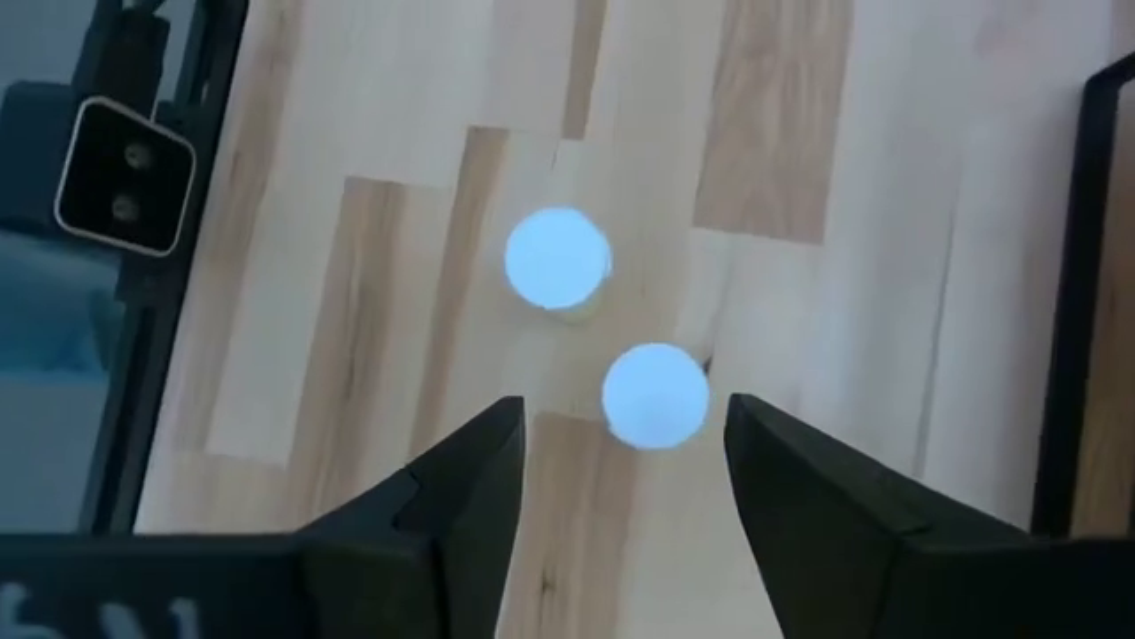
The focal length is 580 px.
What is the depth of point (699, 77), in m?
0.211
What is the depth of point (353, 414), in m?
0.209
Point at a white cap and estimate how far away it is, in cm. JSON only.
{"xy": [657, 384], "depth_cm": 14.2}
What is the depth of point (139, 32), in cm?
19.7
